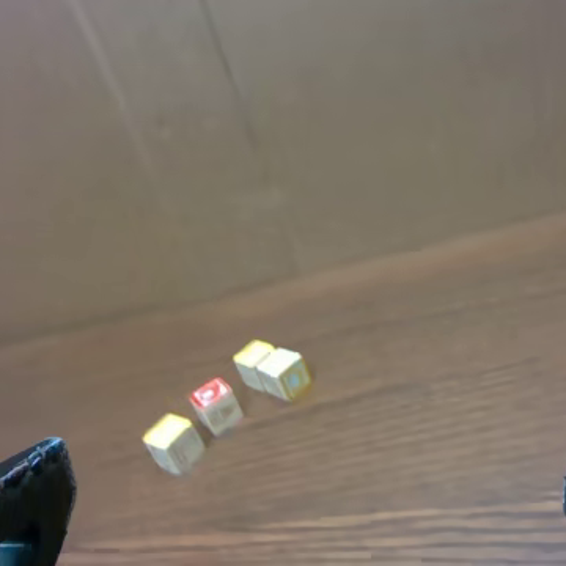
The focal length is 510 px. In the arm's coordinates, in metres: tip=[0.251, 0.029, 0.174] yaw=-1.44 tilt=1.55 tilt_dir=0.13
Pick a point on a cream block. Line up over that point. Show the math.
Cream block: at (283, 374)
Going straight down, the gripper lands: below the picture
Error right in the picture ~ -0.085 m
Error up in the picture ~ 0.279 m
Picture right, in the arm's axes = (cos(yaw), sin(yaw)) = (cos(-1.44), sin(-1.44)) = (0.130, -0.991)
Picture up, in the arm's axes = (-sin(yaw), cos(yaw)) = (0.991, 0.130)
Move = error right * picture right + error up * picture up = -0.085 * (0.130, -0.991) + 0.279 * (0.991, 0.130) = (0.265, 0.121) m
Target = tip + move = (0.251, 0.029) + (0.265, 0.121) = (0.516, 0.150) m
Length of the move = sqrt(0.265**2 + 0.121**2) = 0.291 m
Lined up already (within 0.02 m)? 0.291 >= 0.02, so no
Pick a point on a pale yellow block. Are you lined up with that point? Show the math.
Pale yellow block: at (175, 442)
Going straight down, the gripper lands: below the picture
Error right in the picture ~ -0.169 m
Error up in the picture ~ 0.225 m
Picture right, in the arm's axes = (cos(yaw), sin(yaw)) = (cos(-1.44), sin(-1.44)) = (0.130, -0.991)
Picture up, in the arm's axes = (-sin(yaw), cos(yaw)) = (0.991, 0.130)
Move = error right * picture right + error up * picture up = -0.169 * (0.130, -0.991) + 0.225 * (0.991, 0.130) = (0.201, 0.197) m
Target = tip + move = (0.251, 0.029) + (0.201, 0.197) = (0.452, 0.226) m
Length of the move = sqrt(0.201**2 + 0.197**2) = 0.281 m
Lined up (within 0.02 m)? 0.281 >= 0.02, so no
